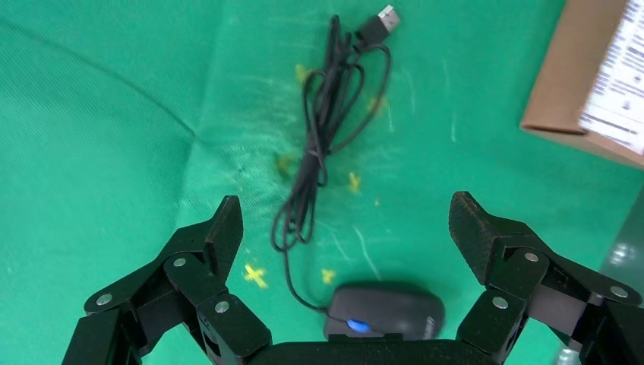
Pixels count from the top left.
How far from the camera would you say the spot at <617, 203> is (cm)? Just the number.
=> 35
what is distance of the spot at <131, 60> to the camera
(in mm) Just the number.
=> 187
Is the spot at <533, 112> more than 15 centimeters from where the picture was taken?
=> Yep
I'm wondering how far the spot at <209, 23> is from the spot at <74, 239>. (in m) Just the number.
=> 0.16
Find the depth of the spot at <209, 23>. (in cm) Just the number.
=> 19
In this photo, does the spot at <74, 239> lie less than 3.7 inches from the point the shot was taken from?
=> Nope
